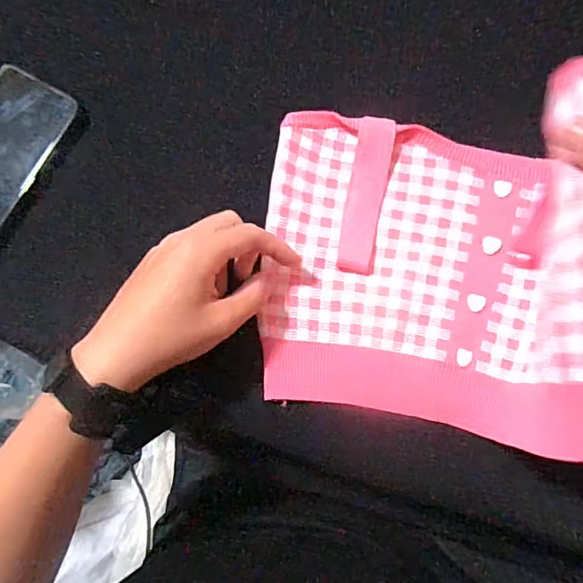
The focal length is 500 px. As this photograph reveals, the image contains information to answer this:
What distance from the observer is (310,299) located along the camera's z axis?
0.374m

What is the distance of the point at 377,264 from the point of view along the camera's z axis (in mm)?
377

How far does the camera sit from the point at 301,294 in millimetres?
375

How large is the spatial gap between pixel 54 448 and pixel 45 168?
0.223 m

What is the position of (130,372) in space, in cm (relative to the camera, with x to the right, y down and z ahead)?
(-9.6, 4.9, 29.9)

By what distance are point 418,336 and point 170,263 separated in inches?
7.18

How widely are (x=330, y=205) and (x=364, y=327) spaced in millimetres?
98

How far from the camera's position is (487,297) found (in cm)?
36.8

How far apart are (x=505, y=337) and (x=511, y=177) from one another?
12.1 centimetres

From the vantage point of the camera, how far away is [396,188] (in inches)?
15.35

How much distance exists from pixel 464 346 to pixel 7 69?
0.411 m

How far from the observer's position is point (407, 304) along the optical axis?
0.368m

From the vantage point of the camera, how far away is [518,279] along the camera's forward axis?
1.215ft

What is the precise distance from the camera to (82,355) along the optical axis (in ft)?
0.995

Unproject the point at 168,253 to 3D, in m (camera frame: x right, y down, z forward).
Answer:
(-0.077, -0.023, 0.321)

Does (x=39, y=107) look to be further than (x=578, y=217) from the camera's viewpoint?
Yes

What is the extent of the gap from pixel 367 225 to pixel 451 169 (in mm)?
78

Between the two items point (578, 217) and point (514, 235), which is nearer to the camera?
point (578, 217)

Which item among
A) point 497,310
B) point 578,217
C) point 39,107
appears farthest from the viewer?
point 39,107

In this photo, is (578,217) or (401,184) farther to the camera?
(401,184)

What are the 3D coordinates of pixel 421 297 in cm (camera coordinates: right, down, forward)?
(9.6, 0.5, 36.9)

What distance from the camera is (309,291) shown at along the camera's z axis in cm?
37.5

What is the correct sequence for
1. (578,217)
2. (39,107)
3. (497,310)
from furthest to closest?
(39,107)
(497,310)
(578,217)
